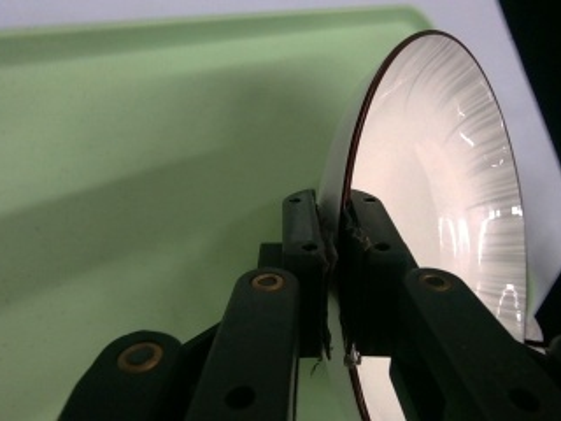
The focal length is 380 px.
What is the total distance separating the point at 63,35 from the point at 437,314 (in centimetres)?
15.6

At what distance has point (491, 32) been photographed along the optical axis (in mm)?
401

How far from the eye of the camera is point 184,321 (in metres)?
0.16

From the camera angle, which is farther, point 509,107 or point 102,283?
point 509,107

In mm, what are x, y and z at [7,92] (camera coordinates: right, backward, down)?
(-96, -137, -42)

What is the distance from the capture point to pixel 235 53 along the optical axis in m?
0.20

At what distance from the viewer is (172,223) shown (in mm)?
163

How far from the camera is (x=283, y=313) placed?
0.06 metres

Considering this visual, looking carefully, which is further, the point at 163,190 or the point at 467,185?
the point at 467,185

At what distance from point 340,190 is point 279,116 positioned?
120 mm

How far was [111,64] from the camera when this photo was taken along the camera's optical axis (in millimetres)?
159

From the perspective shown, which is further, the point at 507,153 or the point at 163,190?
the point at 507,153

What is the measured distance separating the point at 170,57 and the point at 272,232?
0.10 m

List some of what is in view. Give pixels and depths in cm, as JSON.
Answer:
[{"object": "plate", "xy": [439, 193], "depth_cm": 20.8}]

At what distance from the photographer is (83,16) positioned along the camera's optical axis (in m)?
0.16

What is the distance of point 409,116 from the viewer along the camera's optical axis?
185 mm

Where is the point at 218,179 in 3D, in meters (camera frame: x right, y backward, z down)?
(-0.029, -0.180, -0.014)

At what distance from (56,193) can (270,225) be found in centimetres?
9.3
